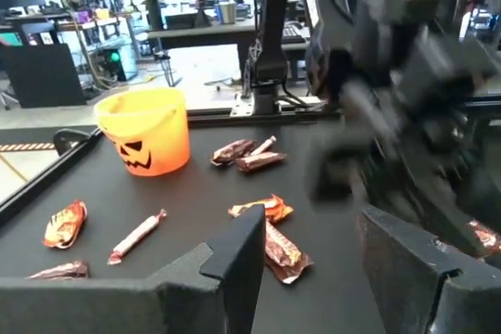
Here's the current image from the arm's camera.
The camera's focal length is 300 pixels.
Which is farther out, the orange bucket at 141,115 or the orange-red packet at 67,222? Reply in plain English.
Of the orange bucket at 141,115 and the orange-red packet at 67,222, the one with the larger depth is the orange bucket.
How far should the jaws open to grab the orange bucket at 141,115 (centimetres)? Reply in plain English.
To fit around the orange bucket at 141,115, the fingers should spread 12.0 cm.
